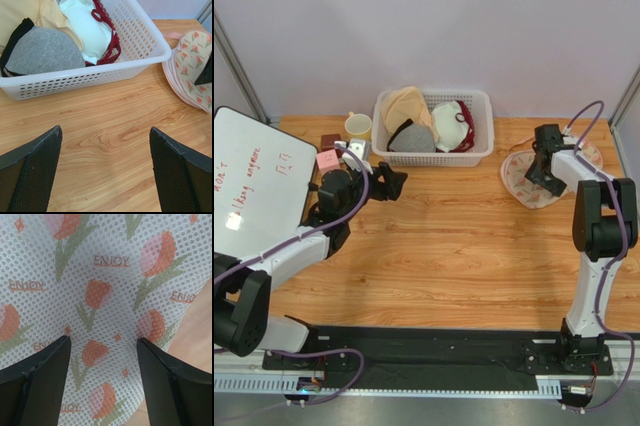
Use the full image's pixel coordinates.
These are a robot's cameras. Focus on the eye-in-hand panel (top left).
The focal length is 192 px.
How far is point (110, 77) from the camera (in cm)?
38.7
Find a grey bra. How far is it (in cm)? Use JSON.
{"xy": [41, 51], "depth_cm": 32.3}
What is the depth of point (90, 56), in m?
0.42
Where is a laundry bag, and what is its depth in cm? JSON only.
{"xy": [189, 66], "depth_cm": 48.2}
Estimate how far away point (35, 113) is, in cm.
34.1
